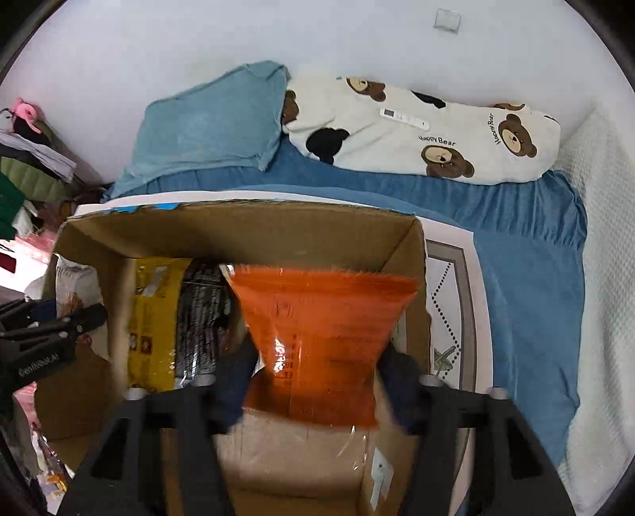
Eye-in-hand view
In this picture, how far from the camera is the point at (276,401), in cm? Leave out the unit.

8.4

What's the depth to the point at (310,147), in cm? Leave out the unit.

68.0

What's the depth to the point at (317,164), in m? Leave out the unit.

0.695

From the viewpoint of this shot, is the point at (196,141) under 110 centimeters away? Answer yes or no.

yes

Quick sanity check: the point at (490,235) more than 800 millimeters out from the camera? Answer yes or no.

no

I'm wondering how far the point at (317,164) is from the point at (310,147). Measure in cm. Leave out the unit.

5.6

